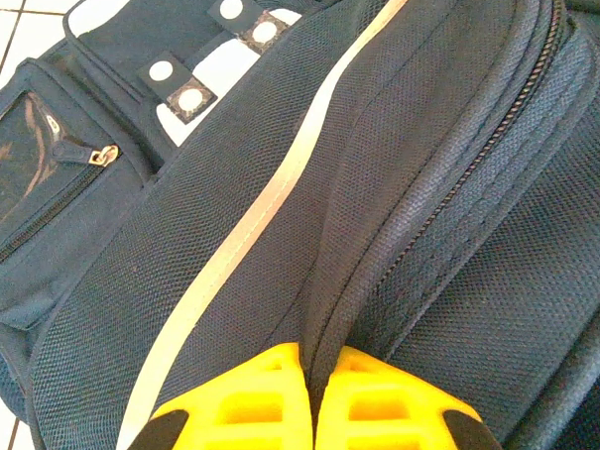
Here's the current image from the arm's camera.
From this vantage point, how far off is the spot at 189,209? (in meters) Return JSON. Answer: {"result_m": 0.135}
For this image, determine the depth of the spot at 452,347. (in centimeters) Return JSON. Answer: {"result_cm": 8.6}
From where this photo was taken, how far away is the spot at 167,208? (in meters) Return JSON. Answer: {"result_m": 0.140}
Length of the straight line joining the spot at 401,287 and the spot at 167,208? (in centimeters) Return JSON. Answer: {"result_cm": 9.1}
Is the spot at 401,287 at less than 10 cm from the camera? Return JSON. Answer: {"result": true}
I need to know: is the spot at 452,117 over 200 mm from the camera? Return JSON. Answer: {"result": false}
